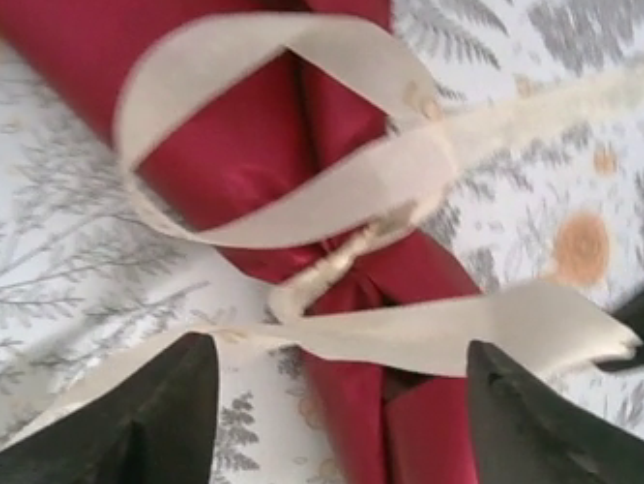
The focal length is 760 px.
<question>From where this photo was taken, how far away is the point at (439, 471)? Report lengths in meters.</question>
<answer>approx. 0.261 meters</answer>
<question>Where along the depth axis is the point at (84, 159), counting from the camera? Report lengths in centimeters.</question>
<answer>approx. 30.7 centimeters</answer>
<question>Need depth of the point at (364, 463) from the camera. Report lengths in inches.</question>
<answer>approx. 11.6 inches</answer>
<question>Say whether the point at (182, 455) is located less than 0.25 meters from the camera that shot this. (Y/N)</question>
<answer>Y</answer>
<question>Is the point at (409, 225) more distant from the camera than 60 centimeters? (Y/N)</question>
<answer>N</answer>
